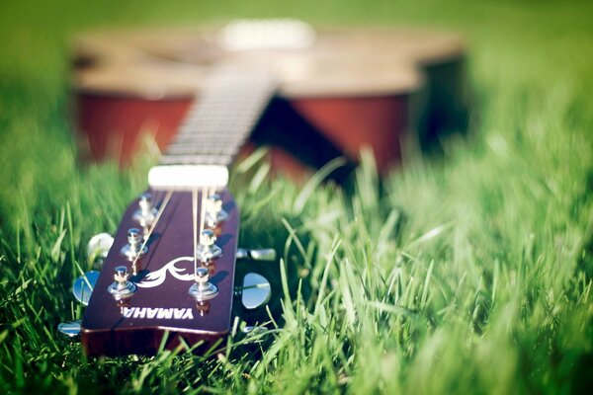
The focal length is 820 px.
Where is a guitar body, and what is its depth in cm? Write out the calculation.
Position in the image: (308, 79)
Endpoints: (77, 91), (460, 91)
Span in pixels = 460 - 77 = 383 px
Real span ≈ 33.2 cm
Depth = focal length · real span / span in pixels = 820 · 33.2 / 383 = 71.1 cm
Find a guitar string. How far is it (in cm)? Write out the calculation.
Position in the image: (195, 226)
Endpoints: (195, 188), (195, 275)
Span in pixels = 275 - 188 = 87 px
Real span ≈ 5.2 cm
Depth = focal length · real span / span in pixels = 820 · 5.2 / 87 = 49.0 cm
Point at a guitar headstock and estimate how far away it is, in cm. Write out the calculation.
Position in the image: (165, 276)
Endpoints: (108, 354), (226, 192)
Span in pixels = √((226 - 108)² + (354 - 192)²) = 200 px
Real span ≈ 10.7 cm
Depth = focal length · real span / span in pixels = 820 · 10.7 / 200 = 43.9 cm
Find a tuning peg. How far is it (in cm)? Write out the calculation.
Position in the image: (256, 254)
Endpoints: (237, 254), (275, 255)
Span in pixels = √((275 - 237)² + (255 - 254)²) = 38 px
Real span ≈ 2.2 cm
Depth = focal length · real span / span in pixels = 820 · 2.2 / 38 = 47.5 cm
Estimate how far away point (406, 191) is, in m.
0.692
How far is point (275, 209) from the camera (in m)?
0.573
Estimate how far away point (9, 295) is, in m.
0.463
